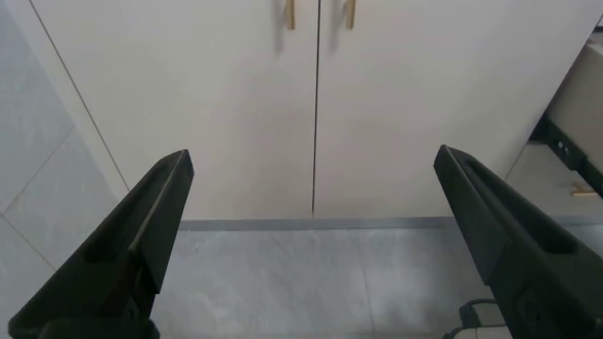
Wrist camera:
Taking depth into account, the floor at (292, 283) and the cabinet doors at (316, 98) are 44.1 cm apart.
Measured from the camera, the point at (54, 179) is 53.4 cm away.
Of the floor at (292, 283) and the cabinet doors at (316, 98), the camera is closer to the cabinet doors.
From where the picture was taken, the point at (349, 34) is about 47.6 cm away.
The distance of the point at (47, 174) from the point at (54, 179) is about 1.7 cm.
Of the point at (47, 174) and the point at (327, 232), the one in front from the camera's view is the point at (47, 174).
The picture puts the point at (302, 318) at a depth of 71.0 cm.
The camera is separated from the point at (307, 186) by 69.6 cm.
